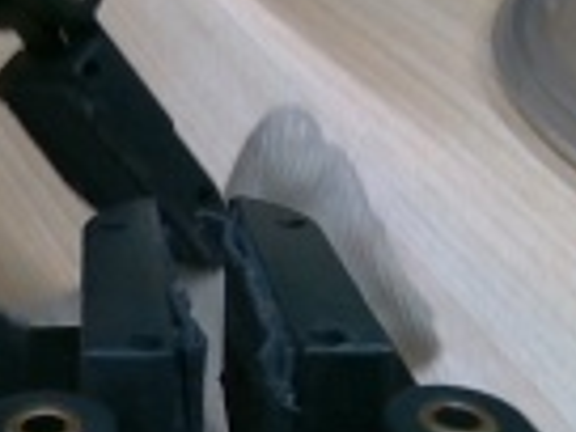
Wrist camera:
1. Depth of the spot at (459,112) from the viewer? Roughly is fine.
Maybe 8 in.
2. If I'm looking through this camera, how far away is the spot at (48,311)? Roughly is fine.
Roughly 6 in.
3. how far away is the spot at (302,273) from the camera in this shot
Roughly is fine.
It's 3 in away.
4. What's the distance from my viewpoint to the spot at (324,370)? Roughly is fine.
3 in.
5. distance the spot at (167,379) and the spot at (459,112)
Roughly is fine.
About 6 in apart.
